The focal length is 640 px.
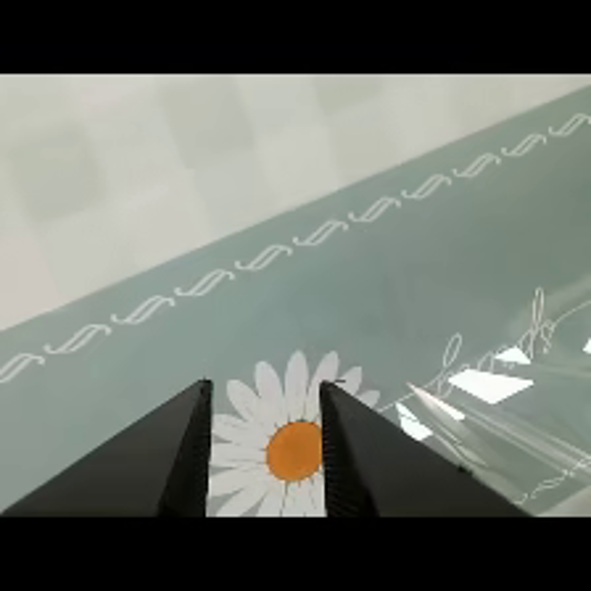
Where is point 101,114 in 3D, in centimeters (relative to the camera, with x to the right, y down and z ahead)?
(-8.0, -8.9, 29.4)

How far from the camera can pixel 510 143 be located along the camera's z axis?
14.70 inches

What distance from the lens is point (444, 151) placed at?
35.9cm

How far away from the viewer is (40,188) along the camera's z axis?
0.293 meters

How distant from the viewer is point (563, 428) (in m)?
0.431

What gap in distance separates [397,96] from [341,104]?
33 mm

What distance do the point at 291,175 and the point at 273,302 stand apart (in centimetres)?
6.8

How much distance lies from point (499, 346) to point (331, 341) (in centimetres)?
11.7

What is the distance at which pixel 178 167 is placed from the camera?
0.311 meters

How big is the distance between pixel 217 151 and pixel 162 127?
29mm

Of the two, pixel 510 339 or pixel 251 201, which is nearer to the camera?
pixel 251 201

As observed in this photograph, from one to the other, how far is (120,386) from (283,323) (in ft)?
0.304

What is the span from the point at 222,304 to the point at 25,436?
0.118 m

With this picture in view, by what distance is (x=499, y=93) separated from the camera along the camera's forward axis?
36.4 cm

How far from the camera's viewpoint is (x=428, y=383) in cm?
38.7

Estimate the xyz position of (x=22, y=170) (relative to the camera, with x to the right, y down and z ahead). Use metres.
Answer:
(-0.115, -0.062, 0.288)

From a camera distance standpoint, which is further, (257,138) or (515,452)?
(515,452)

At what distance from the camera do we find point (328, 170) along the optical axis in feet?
1.111

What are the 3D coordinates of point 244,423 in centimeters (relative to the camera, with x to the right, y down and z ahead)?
(-1.7, 6.5, 35.1)

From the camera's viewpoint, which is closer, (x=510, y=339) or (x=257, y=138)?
(x=257, y=138)

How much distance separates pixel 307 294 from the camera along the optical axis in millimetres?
349
